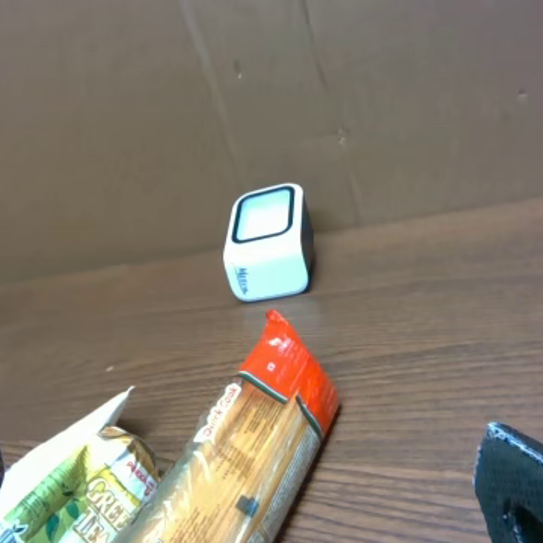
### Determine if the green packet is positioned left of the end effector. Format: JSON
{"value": true}

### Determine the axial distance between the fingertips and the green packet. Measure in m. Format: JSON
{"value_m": 0.157}

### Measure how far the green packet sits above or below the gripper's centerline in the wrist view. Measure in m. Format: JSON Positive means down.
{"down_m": 0.188}

